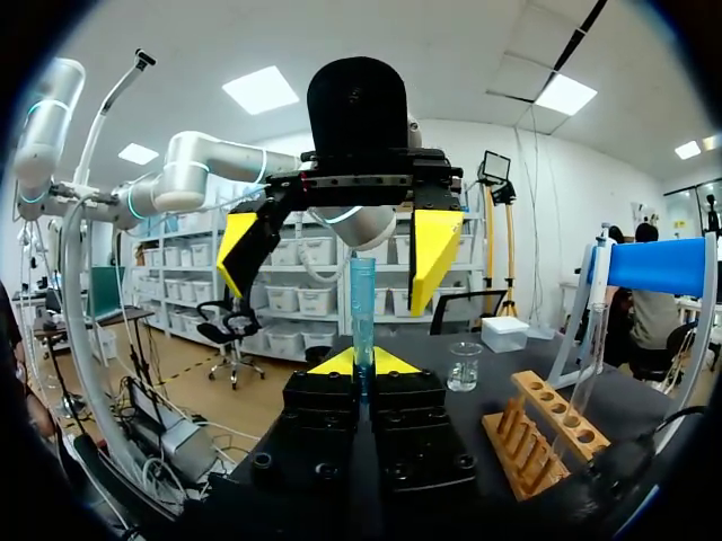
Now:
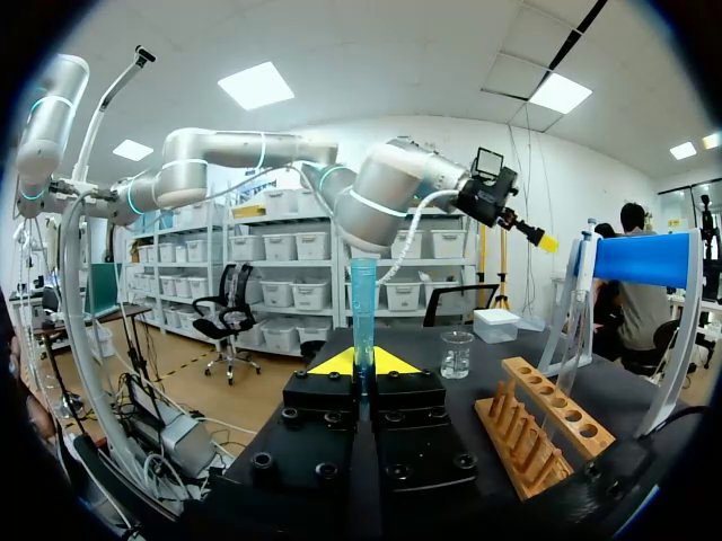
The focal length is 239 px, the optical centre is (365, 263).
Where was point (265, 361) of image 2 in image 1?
[270, 366]
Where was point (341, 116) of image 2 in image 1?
hidden
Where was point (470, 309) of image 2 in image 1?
[478, 315]
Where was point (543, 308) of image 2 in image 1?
[550, 313]
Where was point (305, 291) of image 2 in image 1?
[310, 296]
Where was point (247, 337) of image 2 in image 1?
[252, 342]
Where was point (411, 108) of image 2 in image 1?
[416, 112]
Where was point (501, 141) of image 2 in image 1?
[508, 144]
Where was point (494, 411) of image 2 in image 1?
[503, 428]
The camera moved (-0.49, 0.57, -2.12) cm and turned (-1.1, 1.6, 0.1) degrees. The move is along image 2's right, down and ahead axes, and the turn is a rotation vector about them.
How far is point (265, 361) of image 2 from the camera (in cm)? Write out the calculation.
Match in image 1: (270, 366)
Lens distortion: too large to triangulate
Estimated depth ≈ 200.7 cm
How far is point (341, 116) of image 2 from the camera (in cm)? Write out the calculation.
Match in image 1: hidden, so can't triangulate
Estimated depth ≈ 240.2 cm
